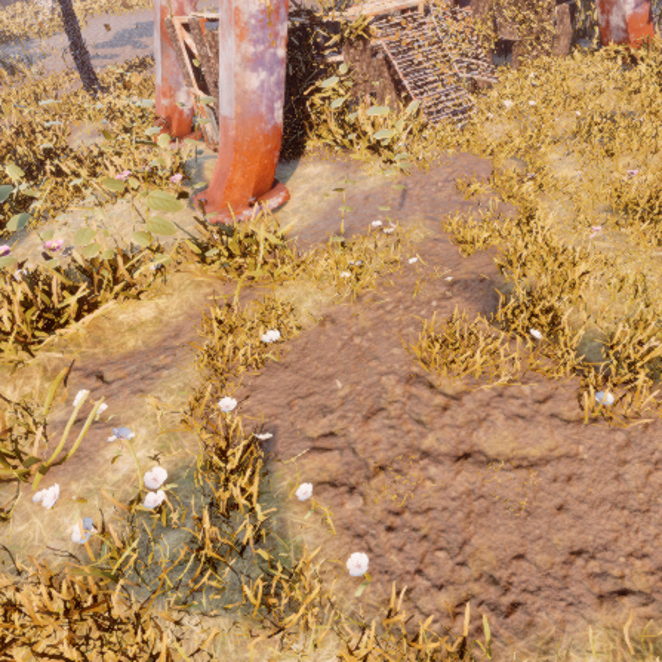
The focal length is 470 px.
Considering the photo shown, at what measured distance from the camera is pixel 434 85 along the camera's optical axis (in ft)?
45.6

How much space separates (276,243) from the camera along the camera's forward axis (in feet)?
28.4

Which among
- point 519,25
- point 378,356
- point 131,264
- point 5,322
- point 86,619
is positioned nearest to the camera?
point 86,619

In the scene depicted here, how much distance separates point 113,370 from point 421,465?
198 inches

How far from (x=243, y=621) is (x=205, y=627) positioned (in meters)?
0.48

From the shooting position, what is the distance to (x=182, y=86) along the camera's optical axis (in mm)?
17278

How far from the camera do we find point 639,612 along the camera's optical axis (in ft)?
13.0

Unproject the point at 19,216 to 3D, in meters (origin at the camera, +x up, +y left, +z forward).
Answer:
(1.90, 5.16, 7.97)

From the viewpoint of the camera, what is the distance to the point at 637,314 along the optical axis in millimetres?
6470

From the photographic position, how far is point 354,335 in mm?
7290

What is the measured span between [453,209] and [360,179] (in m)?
2.90

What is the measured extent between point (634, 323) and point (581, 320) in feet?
2.06

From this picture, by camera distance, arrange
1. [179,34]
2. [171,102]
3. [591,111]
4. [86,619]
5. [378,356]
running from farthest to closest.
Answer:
1. [171,102]
2. [179,34]
3. [591,111]
4. [378,356]
5. [86,619]

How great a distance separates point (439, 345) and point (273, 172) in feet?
25.4

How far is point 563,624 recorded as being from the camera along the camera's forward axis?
13.0 ft

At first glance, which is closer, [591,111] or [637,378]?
[637,378]

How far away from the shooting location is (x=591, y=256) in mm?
7405

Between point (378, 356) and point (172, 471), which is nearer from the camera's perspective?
point (172, 471)

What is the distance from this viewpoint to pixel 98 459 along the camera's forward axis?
582cm

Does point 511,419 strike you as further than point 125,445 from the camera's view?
No

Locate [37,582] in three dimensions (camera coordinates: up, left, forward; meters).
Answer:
(-2.29, 2.66, 4.45)

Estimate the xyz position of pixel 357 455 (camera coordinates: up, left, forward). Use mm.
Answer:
(-1433, -315, 5511)

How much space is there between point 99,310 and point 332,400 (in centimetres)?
450
